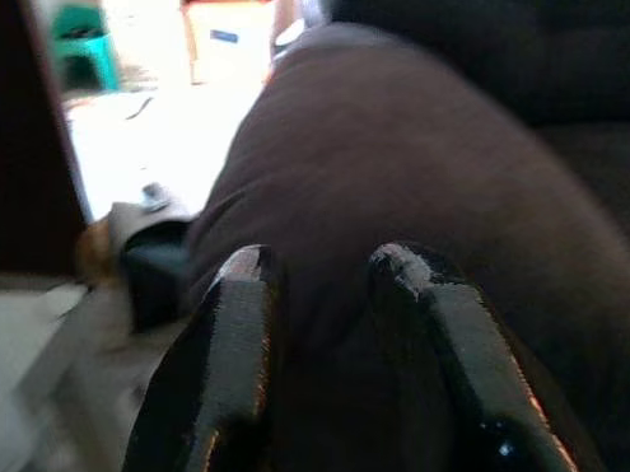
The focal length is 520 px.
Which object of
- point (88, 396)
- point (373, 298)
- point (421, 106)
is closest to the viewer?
point (373, 298)

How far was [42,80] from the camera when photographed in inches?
35.85

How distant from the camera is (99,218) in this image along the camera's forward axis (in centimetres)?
105.1

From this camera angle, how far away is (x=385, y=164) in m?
0.256

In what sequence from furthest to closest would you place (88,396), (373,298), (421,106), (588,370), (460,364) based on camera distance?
(88,396) > (421,106) > (588,370) > (373,298) > (460,364)

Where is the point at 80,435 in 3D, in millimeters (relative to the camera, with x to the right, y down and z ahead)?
(-288, 245, 616)

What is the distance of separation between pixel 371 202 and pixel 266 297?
168mm

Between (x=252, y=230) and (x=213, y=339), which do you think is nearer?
(x=213, y=339)

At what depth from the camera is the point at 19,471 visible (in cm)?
34.5

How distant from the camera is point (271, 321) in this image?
6.9 cm

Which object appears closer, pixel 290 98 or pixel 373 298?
pixel 373 298

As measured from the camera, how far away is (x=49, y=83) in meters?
0.915

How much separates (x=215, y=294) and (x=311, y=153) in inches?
8.11

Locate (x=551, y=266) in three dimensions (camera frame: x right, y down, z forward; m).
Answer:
(0.103, 0.013, 0.228)

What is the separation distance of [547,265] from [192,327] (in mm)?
198

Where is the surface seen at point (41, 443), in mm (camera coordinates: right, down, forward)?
(-205, 155, 374)

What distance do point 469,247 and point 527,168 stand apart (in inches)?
2.62

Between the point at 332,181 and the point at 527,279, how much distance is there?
0.321 feet

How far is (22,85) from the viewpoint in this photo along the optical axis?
0.919m

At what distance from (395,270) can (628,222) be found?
1.480 ft

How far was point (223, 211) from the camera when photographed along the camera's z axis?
0.267m

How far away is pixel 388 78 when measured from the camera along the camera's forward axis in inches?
14.77

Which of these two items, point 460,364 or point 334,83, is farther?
point 334,83
